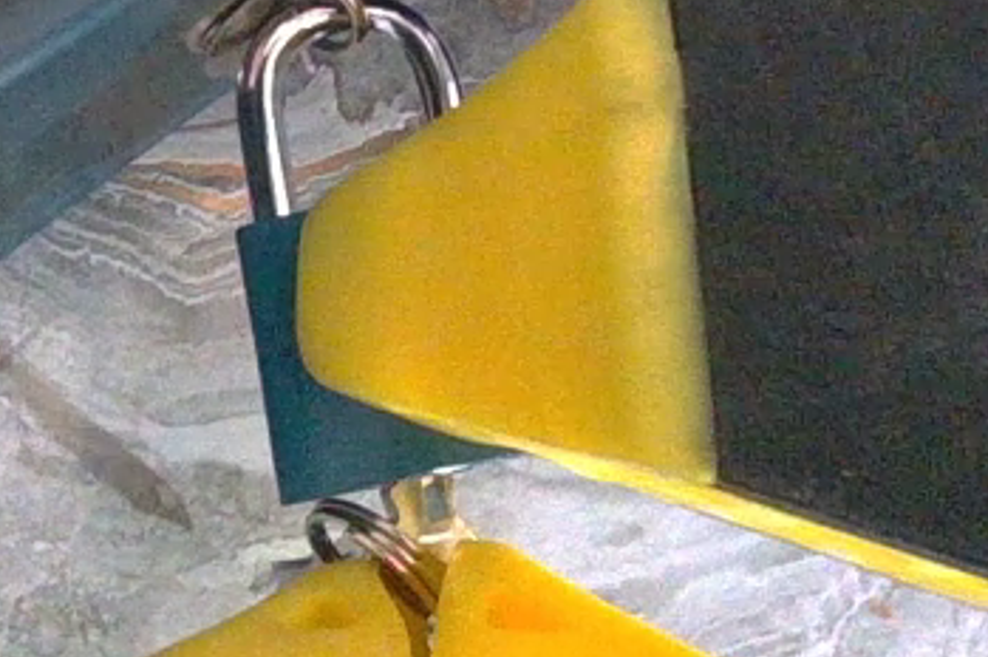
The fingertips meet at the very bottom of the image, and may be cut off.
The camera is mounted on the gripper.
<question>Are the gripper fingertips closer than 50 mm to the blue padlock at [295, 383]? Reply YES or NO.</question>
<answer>YES.</answer>
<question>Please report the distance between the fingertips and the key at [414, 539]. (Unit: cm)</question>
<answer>Around 0.8 cm.</answer>
